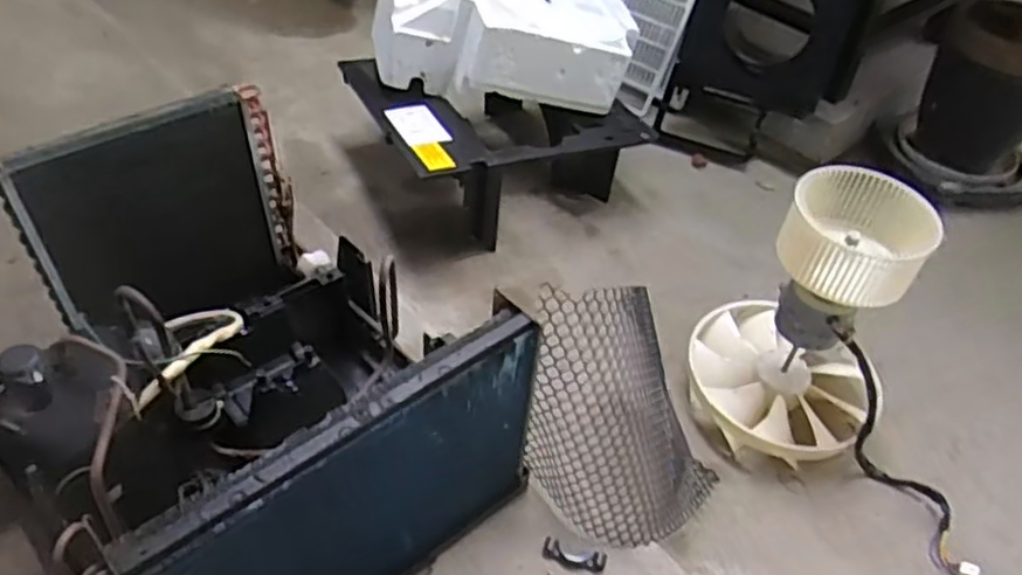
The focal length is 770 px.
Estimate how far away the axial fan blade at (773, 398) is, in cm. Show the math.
Edge pixels: (688, 387), (866, 387)
Actual span ≈ 25.9 cm
Span in the image = 866 - 688 = 178 px
Distance = focal length × actual span / span in the image = 770 × 25.9 / 178 = 112.0 cm
